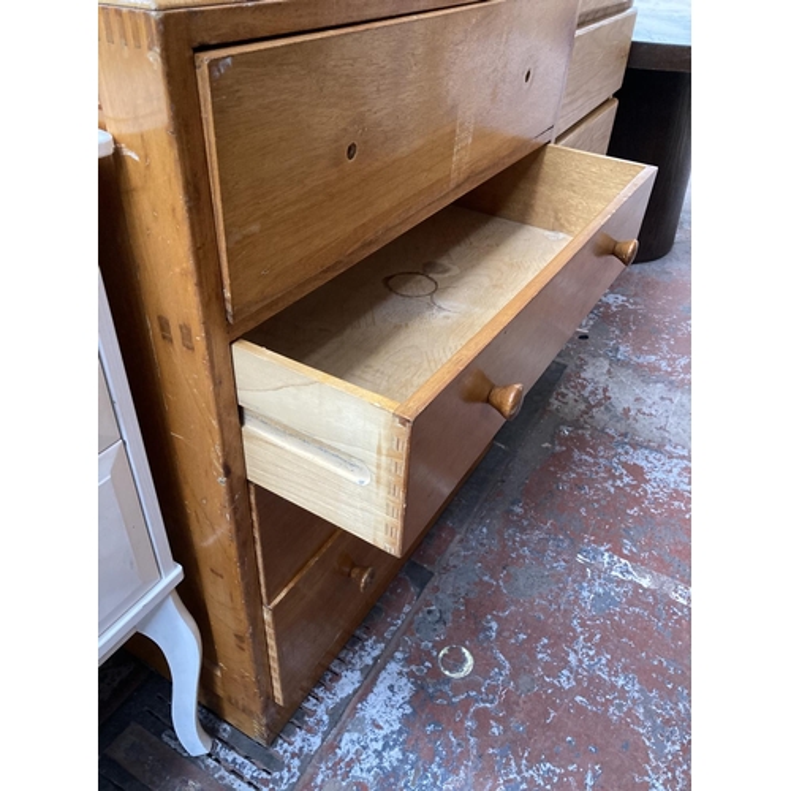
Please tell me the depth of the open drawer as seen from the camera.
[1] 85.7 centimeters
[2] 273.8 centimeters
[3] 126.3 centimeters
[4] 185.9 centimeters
3

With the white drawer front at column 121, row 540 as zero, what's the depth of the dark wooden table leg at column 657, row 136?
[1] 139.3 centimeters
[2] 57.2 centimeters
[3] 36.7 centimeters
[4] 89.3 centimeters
1

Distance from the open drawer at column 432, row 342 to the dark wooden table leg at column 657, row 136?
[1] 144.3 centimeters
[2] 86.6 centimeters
1

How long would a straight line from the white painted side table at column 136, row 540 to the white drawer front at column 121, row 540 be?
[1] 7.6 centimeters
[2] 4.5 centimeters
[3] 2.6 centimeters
3

